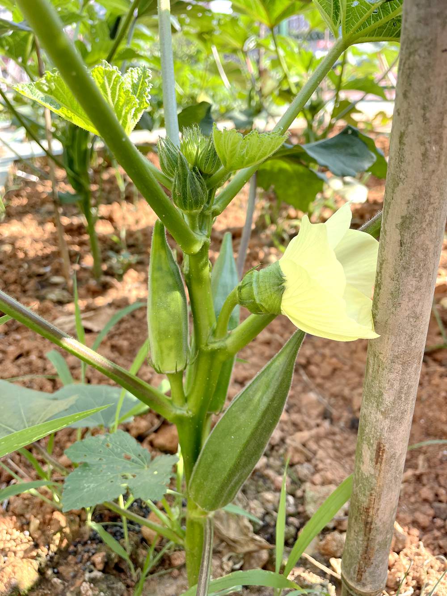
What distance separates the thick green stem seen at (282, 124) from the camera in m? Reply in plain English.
I'd say 0.537 m.
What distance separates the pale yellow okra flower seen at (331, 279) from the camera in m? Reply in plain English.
I'd say 0.472 m.
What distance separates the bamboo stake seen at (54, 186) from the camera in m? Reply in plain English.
I'd say 1.048 m.
